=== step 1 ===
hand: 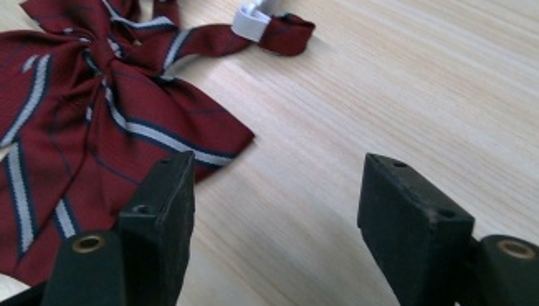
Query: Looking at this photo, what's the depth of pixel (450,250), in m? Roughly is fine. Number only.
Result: 0.07
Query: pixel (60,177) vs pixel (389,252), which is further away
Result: pixel (60,177)
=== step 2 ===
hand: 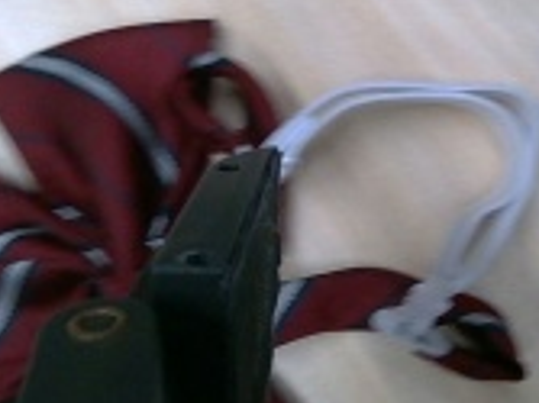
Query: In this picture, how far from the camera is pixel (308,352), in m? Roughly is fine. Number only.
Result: 0.17
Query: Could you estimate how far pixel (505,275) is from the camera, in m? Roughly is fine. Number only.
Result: 0.16
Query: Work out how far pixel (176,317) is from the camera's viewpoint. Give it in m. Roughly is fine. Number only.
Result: 0.07
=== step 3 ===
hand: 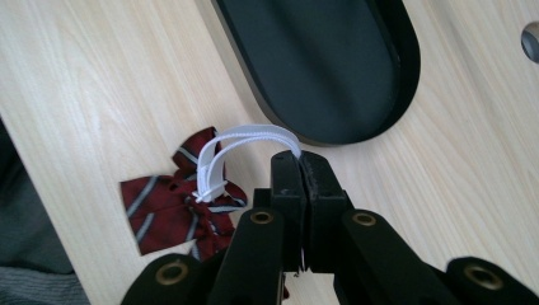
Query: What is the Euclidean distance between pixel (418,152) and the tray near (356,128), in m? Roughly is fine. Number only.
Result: 0.07
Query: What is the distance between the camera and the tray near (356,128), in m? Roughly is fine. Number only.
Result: 0.27
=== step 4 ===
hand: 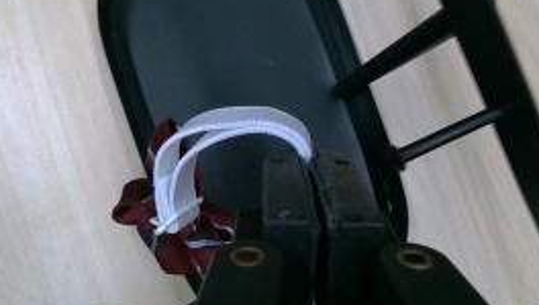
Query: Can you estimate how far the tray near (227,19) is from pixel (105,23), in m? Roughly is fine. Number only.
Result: 0.08
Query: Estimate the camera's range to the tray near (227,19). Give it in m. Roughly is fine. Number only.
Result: 0.31
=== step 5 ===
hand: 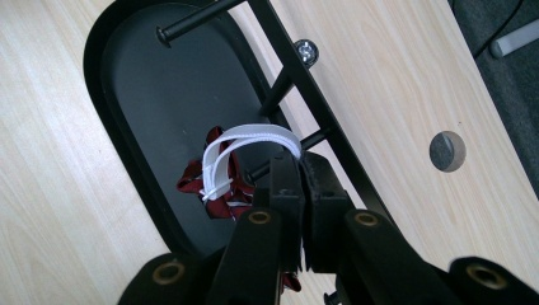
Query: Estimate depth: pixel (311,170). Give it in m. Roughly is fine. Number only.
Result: 0.09
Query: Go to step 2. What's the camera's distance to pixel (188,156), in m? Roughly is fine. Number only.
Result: 0.17
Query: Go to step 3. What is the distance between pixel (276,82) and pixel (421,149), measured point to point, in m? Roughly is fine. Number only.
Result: 0.16
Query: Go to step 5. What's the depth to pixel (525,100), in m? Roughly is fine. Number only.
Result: 1.20
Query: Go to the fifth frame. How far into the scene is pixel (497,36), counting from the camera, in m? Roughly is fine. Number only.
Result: 1.17
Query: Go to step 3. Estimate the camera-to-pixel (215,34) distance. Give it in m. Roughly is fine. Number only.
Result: 0.25
